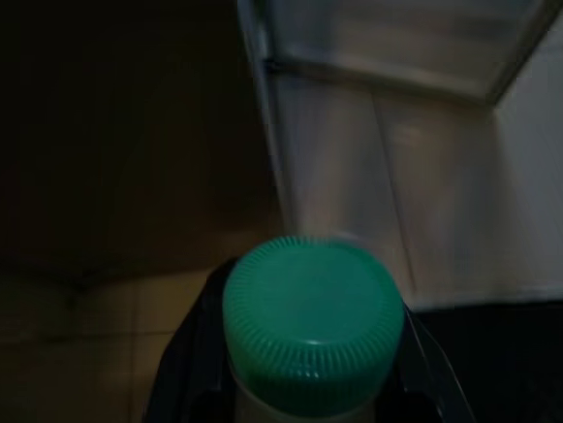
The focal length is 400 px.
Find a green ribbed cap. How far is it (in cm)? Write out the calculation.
Location: (314, 314)
Opposite edges: (224, 321), (400, 334)
Apparent span = sqrt((400 - 224)**2 + (334 - 321)**2) = 176 px
Physical span ~ 3.0 cm
Depth = focal length * physical span / apparent span = 400 * 3.0 / 176 = 6.8 cm
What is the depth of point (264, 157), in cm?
44.1
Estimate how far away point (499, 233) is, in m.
0.84
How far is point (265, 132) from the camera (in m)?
0.40
